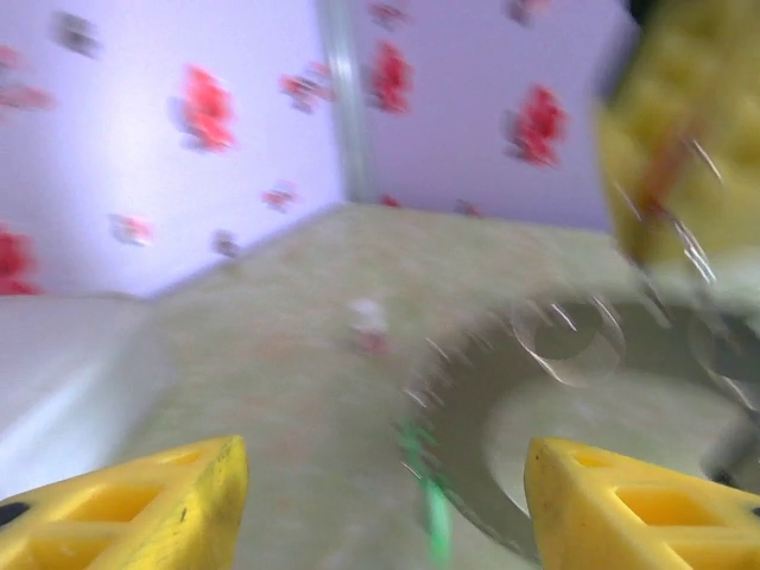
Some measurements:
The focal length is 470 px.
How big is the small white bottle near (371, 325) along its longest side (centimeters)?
5.5cm
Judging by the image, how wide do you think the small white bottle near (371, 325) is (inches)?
1.3in
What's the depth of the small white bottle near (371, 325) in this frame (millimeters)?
451mm
